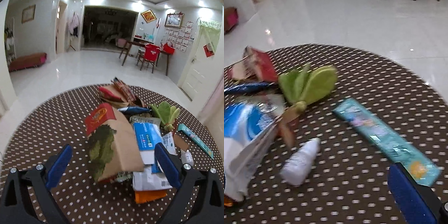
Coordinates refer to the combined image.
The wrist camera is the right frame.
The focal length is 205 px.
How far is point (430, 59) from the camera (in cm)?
131.2
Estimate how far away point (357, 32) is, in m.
1.82
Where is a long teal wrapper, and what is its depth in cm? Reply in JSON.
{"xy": [388, 138], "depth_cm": 20.5}
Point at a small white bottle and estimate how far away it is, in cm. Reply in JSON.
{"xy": [302, 158], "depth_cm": 20.0}
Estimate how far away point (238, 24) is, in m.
3.06
